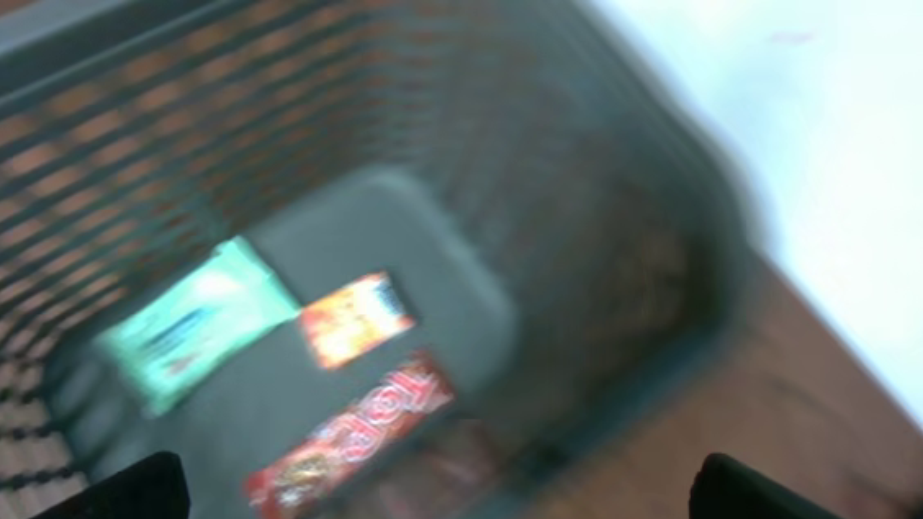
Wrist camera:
**Question:** If I flick the pale green packet seen at [226, 303] sideways toward whichever left-or-right border of the image is farthest, does it go left or right?
A: right B: left
**Answer:** A: right

**Question:** Would the horizontal pixel coordinate of the centre be smaller than that of the pale green packet seen at [226, 303]?
A: yes B: no
**Answer:** B: no

